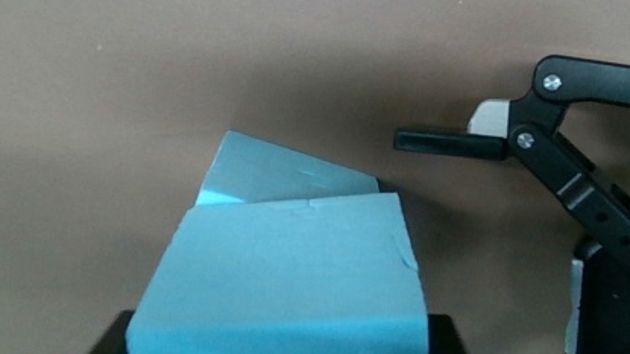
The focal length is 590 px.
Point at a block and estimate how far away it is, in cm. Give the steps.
Location: (277, 336)
Edges: (128, 332), (425, 332)
Apparent span = 425 - 128 = 297 px
Real span ≈ 6.0 cm
Depth = focal length * real span / apparent span = 590 * 6.0 / 297 = 11.9 cm
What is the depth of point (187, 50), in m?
0.225
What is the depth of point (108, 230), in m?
0.244
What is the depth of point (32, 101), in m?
0.229
